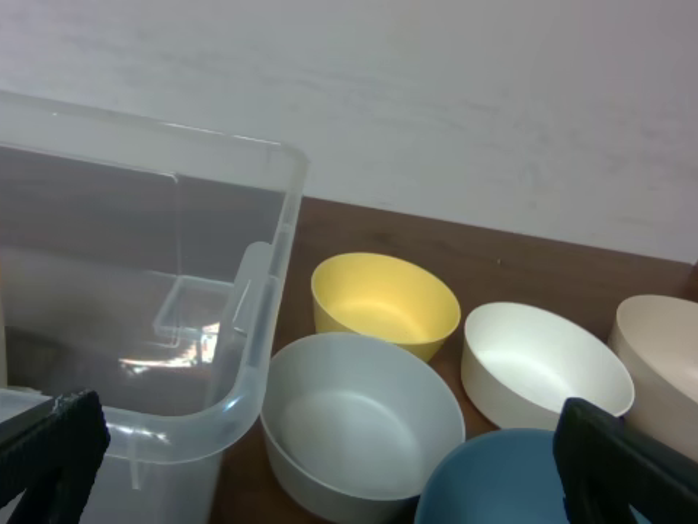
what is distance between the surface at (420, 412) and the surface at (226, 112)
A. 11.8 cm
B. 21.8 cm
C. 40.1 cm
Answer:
C
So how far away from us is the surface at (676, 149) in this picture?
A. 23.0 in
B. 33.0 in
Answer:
A
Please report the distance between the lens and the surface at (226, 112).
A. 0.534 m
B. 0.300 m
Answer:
A
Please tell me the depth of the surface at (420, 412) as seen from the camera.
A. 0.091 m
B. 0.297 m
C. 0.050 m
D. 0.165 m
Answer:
B
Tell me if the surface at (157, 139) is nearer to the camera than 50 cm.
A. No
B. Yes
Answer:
B
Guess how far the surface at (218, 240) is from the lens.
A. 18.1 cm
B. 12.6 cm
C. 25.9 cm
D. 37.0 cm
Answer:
D
